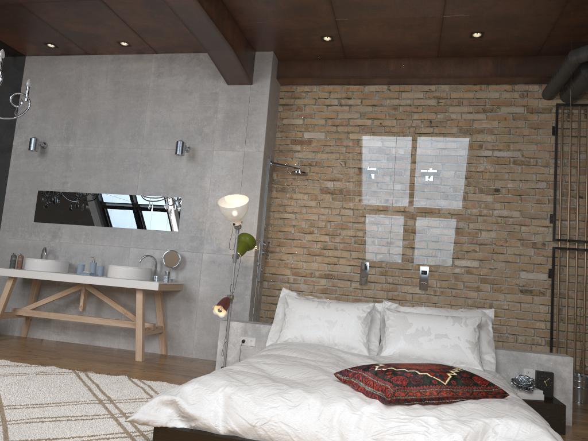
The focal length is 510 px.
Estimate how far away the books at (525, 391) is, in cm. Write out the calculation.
Edges: (511, 386), (543, 390)
Real size ≈ 23.4 cm
Size in the image = sqrt((543 - 511)^2 + (390 - 386)^2) = 32 px
Depth = focal length * real size / size in the image = 510 * 23.4 / 32 = 372.9 cm
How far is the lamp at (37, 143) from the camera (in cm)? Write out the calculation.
Edges: (28, 144), (47, 144)
Real size ≈ 21.8 cm
Size in the image = 47 - 28 = 19 px
Depth = focal length * real size / size in the image = 510 * 21.8 / 19 = 585.2 cm
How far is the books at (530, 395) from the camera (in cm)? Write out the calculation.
Edges: (517, 394), (544, 395)
Real size ≈ 19.4 cm
Size in the image = sqrt((544 - 517)^2 + (395 - 394)^2) = 27 px
Depth = focal length * real size / size in the image = 510 * 19.4 / 27 = 366.4 cm
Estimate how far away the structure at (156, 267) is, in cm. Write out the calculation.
Edges: (140, 259), (158, 280)
Real size ≈ 29.7 cm
Size in the image = sqrt((158 - 140)^2 + (280 - 259)^2) = 28 px
Depth = focal length * real size / size in the image = 510 * 29.7 / 28 = 541.0 cm
